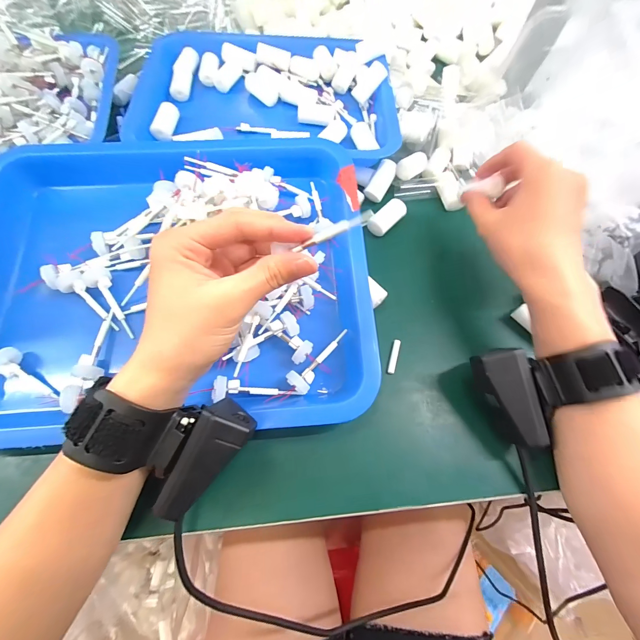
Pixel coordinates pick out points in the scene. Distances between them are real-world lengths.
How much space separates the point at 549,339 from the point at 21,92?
546 mm

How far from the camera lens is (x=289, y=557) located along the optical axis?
35.5cm

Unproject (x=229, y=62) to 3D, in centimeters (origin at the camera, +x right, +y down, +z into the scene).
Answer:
(-11.2, -32.0, 39.3)

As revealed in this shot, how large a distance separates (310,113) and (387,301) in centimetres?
24.4

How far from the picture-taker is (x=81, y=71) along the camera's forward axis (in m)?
0.356

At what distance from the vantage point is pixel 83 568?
0.176 meters

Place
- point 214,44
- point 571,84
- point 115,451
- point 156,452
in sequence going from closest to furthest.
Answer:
point 115,451
point 156,452
point 571,84
point 214,44

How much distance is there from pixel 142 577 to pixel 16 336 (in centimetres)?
60.3

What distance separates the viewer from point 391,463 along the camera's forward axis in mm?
239

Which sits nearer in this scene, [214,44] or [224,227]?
[224,227]

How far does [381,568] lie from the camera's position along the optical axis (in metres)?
0.364

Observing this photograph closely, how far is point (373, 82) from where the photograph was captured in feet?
1.200

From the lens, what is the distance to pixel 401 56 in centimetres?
43.5

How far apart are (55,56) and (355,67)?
345mm

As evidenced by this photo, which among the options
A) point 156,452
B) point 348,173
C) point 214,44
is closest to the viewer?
point 156,452

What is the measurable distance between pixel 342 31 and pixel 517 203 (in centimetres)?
40.5

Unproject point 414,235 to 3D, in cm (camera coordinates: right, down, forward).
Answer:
(10.0, -8.9, 33.5)

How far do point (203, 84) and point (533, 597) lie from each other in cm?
117.7

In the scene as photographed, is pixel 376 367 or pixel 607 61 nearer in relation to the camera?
pixel 376 367

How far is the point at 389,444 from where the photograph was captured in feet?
0.802

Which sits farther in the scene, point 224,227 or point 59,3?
point 59,3

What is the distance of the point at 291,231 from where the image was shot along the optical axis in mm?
181

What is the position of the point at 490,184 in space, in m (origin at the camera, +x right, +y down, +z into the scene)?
(0.154, -0.122, 0.285)
